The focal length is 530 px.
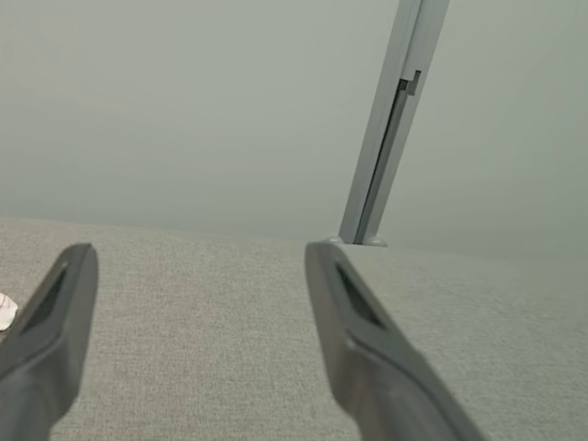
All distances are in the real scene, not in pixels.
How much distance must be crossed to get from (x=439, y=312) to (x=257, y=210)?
1.354 feet

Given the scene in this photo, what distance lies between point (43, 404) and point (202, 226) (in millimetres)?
715

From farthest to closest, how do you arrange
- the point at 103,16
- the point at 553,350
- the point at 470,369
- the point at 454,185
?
the point at 454,185 > the point at 103,16 > the point at 553,350 > the point at 470,369

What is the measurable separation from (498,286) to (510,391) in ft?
0.531

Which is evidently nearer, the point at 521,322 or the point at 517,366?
the point at 517,366

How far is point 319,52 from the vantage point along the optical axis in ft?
2.322

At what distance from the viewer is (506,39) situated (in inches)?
30.04

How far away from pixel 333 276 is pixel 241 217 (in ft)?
2.285

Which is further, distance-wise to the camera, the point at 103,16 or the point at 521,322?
the point at 103,16

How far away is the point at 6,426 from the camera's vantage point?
0.198ft

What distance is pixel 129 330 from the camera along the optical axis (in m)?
0.319

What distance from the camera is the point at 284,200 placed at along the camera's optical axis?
2.591ft

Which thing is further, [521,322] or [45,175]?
[45,175]

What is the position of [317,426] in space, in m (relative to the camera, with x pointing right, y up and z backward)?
(0.012, -0.109, -0.281)

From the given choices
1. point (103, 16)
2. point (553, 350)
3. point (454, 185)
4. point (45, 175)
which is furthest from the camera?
point (454, 185)

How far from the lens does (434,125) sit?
80.0cm

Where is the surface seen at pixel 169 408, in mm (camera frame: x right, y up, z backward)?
(-65, -99, -269)

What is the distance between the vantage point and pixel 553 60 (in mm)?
788

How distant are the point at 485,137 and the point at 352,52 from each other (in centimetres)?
24.8

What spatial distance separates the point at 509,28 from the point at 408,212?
290 millimetres

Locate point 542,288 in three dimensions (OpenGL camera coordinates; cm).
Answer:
(22.1, -6.1, -50.8)

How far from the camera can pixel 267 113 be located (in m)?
0.726

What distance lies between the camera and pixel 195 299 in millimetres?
366
